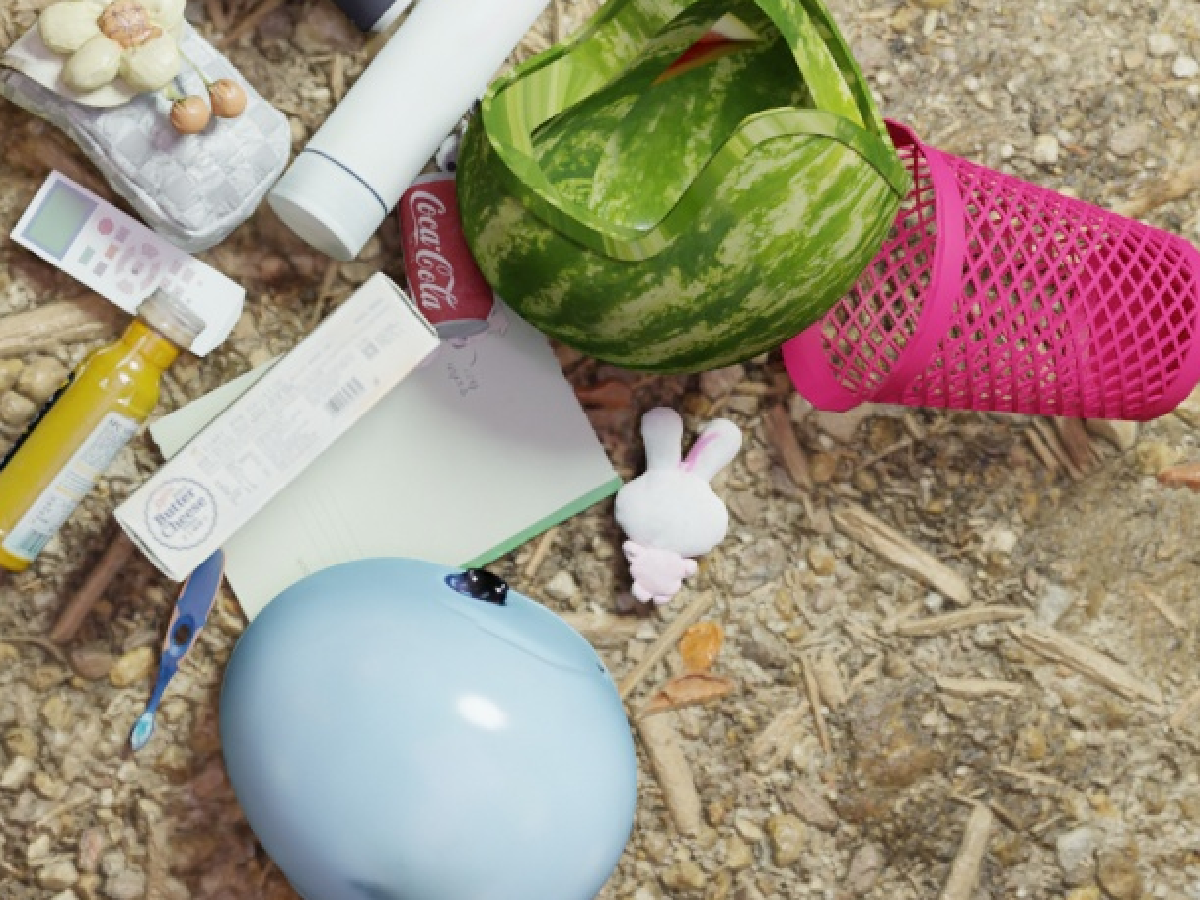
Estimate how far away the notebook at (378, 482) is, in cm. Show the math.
Edge pixels: (219, 545), (564, 374)
Physical size across the view ≈ 24.4 cm
Apparent size = √((564 − 219)² + (545 − 374)²) = 385 px
Focal length ≈ 1810 px
Distance = focal length × physical size / apparent size = 1810 × 24.4 / 385 = 114.7 cm
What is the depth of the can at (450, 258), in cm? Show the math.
Edge pixels: (413, 183), (467, 336)
Physical size across the view ≈ 10.1 cm
Apparent size = √((467 − 413)² + (336 − 183)²) = 162 px
Distance = focal length × physical size / apparent size = 1810 × 10.1 / 162 = 112.8 cm
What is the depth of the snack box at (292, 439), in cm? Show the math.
Edge pixels: (140, 550), (411, 302)
Physical size across the view ≈ 21.8 cm
Apparent size = √((411 − 140)² + (550 − 302)²) = 367 px
Distance = focal length × physical size / apparent size = 1810 × 21.8 / 367 = 107.5 cm
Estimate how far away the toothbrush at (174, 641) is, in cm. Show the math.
Edge pixels: (216, 552), (130, 748)
Physical size across the view ≈ 13.1 cm
Apparent size = √((216 − 130)² + (748 − 552)²) = 214 px
Distance = focal length × physical size / apparent size = 1810 × 13.1 / 214 = 110.8 cm
